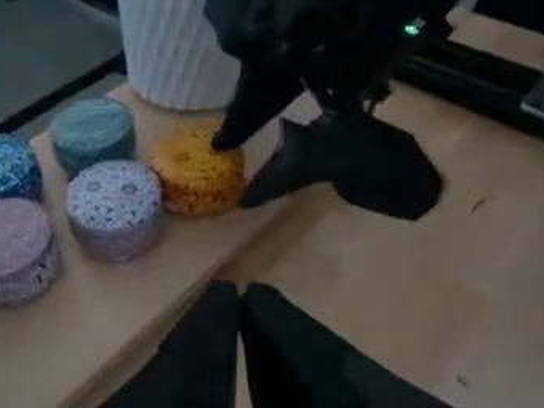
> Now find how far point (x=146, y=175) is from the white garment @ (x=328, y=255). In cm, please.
Can't see any white garment
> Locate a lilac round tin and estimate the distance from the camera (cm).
(x=5, y=247), 28.9 cm
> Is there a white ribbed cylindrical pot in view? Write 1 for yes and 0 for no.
1
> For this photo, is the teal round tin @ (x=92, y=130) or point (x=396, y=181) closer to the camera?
Point (x=396, y=181)
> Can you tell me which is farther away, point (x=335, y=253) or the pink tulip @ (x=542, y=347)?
Can't see any pink tulip
